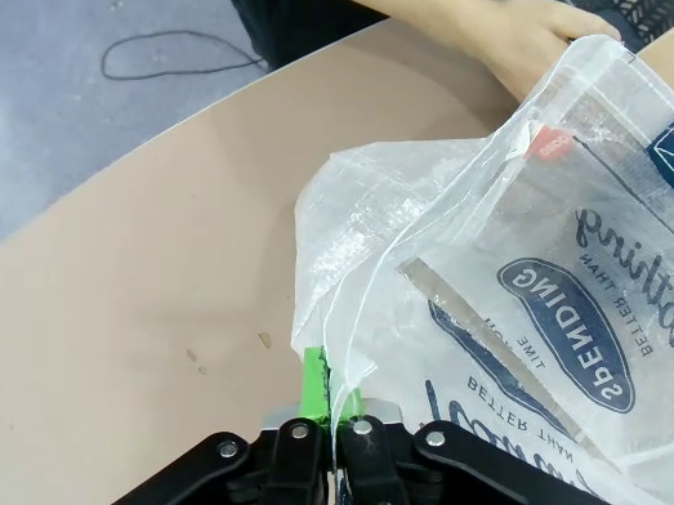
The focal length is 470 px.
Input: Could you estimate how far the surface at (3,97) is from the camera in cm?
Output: 128.1
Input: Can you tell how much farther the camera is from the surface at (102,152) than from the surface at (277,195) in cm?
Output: 89.9
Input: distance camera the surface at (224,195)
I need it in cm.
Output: 36.6
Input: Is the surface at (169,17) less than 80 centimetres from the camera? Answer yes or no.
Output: No
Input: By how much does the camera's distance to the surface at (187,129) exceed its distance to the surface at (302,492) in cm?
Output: 29.0
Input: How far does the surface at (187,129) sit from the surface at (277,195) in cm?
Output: 9.7
